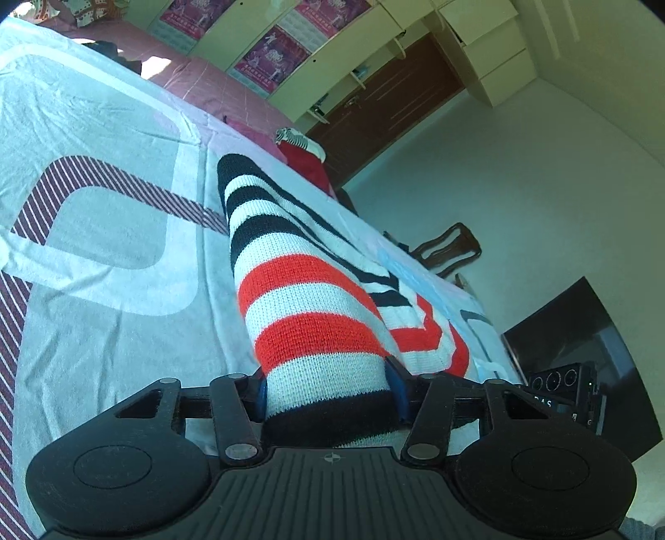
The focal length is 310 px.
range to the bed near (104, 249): 0.4 feet
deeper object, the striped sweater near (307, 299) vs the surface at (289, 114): the surface at (289, 114)
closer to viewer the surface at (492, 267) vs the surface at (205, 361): the surface at (205, 361)
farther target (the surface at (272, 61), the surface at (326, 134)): the surface at (326, 134)
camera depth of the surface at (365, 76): 8.2 feet
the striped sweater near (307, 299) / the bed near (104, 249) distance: 0.4 feet
